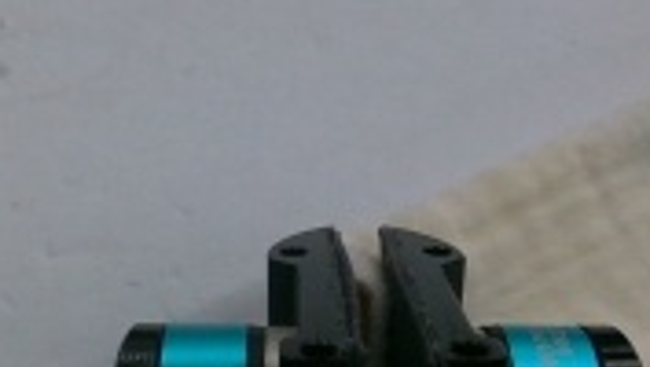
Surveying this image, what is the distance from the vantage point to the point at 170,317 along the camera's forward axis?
11.5cm

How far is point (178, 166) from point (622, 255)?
75 millimetres

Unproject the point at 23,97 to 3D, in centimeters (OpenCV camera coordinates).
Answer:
(-5.2, -1.5, 13.8)

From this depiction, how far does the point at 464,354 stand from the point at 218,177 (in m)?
0.07

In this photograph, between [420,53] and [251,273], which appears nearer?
[251,273]

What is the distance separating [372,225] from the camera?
0.13 m

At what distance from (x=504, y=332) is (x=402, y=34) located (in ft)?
0.29

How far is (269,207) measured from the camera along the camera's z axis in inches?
5.14

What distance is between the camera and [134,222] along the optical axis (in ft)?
0.41

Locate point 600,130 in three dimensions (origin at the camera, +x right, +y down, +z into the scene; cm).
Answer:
(5.1, -0.9, 15.2)

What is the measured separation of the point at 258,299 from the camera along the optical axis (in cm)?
11.9

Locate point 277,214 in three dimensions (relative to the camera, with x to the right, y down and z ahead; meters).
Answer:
(-0.008, 0.005, 0.130)

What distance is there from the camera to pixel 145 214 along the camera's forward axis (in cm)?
12.6

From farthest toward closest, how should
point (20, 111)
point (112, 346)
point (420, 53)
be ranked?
point (420, 53) → point (20, 111) → point (112, 346)

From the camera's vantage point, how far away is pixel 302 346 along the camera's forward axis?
0.08m

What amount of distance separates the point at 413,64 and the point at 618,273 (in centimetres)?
5.4

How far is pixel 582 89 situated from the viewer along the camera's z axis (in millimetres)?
159

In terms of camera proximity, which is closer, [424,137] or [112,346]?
[112,346]

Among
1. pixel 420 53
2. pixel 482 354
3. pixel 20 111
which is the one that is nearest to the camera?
pixel 482 354

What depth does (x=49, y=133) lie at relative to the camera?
0.13 meters

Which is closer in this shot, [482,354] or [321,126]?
[482,354]

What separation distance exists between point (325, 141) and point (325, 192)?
0.01 meters

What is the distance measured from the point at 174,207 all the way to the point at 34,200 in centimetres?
2.2
